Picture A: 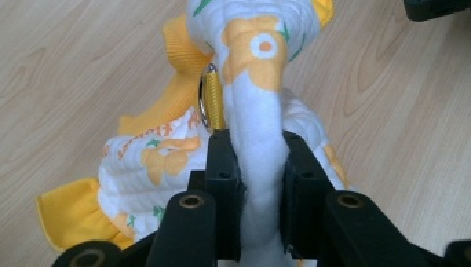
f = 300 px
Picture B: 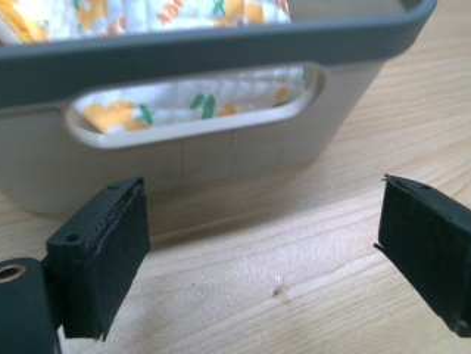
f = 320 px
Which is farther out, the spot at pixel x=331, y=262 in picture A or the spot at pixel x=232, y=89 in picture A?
The spot at pixel x=232, y=89 in picture A
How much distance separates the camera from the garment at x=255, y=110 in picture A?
9.0 centimetres
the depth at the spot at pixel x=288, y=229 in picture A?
8.2 centimetres
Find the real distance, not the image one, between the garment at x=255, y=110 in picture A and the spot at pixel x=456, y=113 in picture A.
26.0 centimetres
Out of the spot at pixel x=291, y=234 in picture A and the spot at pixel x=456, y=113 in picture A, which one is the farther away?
The spot at pixel x=456, y=113 in picture A
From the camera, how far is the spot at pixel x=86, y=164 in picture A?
24.2 centimetres
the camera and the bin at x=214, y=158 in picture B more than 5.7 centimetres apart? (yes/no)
Yes
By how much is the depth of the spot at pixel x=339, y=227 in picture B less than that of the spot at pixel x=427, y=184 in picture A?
9.0 centimetres
